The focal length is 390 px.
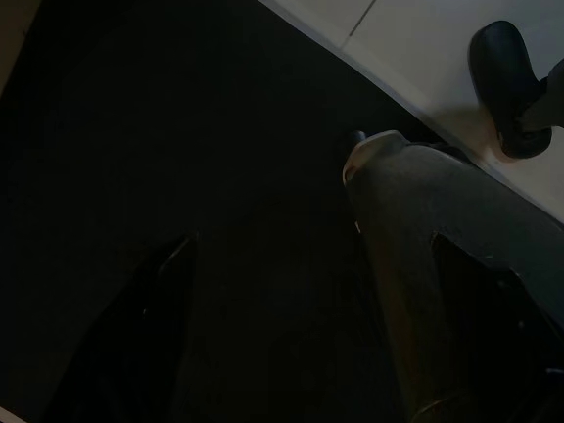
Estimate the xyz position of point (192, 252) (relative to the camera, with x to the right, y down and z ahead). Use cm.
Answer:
(-2.5, 1.1, 10.9)

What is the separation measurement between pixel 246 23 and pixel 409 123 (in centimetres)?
26.7

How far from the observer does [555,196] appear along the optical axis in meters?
0.575

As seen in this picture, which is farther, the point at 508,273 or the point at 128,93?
the point at 128,93

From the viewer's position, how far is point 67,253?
2.043 ft

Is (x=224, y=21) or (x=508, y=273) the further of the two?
(x=224, y=21)

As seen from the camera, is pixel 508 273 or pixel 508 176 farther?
pixel 508 176

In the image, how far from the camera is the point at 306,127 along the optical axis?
0.562 meters

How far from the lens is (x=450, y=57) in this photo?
0.534 meters

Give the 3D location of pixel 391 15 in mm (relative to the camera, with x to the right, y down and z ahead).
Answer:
(148, -267, 525)

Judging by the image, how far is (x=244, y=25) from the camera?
0.532 m

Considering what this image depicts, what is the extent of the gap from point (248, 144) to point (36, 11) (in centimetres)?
33.8

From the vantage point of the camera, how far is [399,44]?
21.01 inches

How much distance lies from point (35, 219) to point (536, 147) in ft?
2.464

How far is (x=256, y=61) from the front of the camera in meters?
0.543

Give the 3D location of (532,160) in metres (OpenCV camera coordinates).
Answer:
(0.371, -0.076, 0.567)

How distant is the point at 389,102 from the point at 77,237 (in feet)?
1.689

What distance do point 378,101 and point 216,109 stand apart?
23.0 cm

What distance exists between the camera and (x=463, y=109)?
1.805ft

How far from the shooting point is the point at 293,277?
0.610 metres

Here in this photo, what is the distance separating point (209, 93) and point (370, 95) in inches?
8.99
